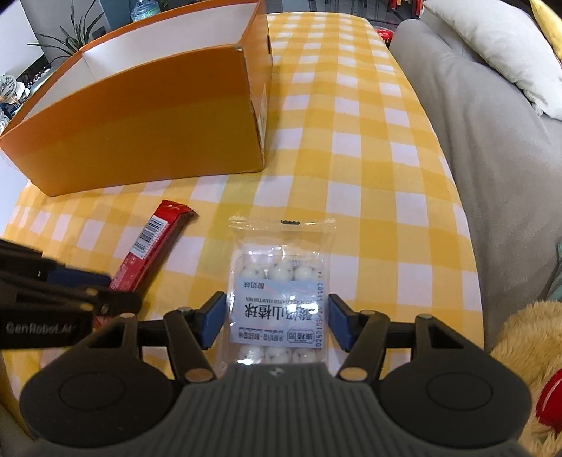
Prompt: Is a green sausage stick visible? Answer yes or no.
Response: No

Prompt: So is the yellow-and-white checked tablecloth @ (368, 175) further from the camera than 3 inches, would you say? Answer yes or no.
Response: Yes

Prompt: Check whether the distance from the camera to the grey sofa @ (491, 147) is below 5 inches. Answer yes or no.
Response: No

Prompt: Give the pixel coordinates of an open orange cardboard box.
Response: (140, 116)

